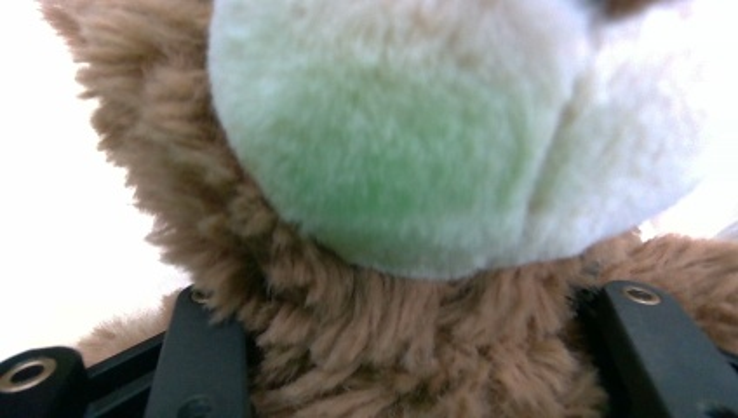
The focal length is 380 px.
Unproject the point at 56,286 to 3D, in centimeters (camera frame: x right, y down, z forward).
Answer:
(-13.1, 3.2, 15.7)

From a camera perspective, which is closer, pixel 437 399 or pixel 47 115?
pixel 437 399

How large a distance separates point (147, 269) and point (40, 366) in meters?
0.112

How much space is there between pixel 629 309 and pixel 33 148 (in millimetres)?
237

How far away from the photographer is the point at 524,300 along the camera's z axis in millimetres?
70

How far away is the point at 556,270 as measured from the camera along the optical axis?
0.237 ft

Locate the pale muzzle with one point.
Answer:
(392,148)

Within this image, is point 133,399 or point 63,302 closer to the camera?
point 133,399

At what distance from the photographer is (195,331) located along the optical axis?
6.6 cm

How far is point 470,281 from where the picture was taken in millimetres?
71

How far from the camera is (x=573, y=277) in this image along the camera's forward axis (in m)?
0.074

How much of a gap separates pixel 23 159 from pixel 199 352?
180 mm

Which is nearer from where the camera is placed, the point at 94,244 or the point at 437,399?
the point at 437,399

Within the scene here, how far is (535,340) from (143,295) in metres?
0.155

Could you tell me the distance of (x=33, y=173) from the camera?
6.80 inches

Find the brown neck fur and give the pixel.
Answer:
(392,347)

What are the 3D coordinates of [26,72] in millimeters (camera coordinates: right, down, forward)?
(-174, -70, 191)

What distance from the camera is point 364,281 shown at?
0.225 ft

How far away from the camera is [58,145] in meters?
0.180
